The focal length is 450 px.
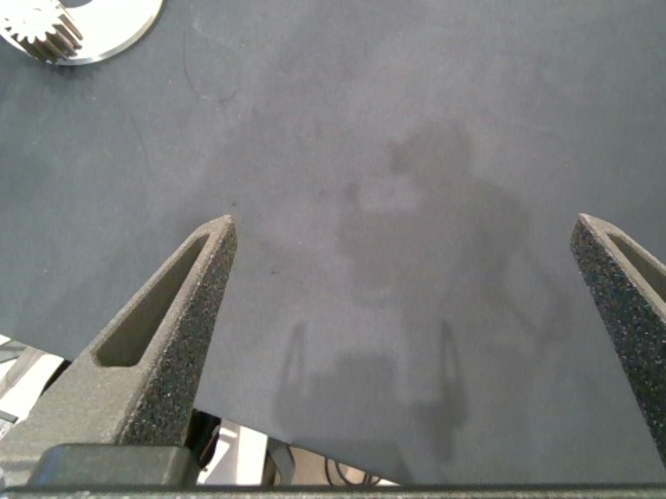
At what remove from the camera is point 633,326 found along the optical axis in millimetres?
92

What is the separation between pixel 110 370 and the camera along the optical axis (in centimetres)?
7.9

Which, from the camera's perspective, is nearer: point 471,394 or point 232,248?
point 232,248

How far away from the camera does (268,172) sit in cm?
34.2

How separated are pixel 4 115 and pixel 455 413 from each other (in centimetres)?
40.4

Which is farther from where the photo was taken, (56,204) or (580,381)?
(56,204)

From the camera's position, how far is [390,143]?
13.44 inches

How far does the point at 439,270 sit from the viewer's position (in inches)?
12.64

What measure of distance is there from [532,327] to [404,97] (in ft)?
0.648

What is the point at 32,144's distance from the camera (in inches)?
14.02

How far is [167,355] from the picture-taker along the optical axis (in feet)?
0.276

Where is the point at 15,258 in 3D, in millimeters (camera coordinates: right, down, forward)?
(-228, 7, 339)

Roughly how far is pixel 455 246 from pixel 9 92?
0.364 m

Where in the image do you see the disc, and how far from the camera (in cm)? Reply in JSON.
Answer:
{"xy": [121, 35], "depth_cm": 36.3}

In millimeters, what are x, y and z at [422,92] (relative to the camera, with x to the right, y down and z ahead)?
(70, -123, 348)

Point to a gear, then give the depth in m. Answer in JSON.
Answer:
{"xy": [45, 25], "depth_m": 0.348}

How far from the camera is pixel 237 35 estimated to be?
0.366 m

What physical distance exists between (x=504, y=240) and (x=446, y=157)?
7.6 centimetres

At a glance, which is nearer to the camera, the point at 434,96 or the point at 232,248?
the point at 232,248
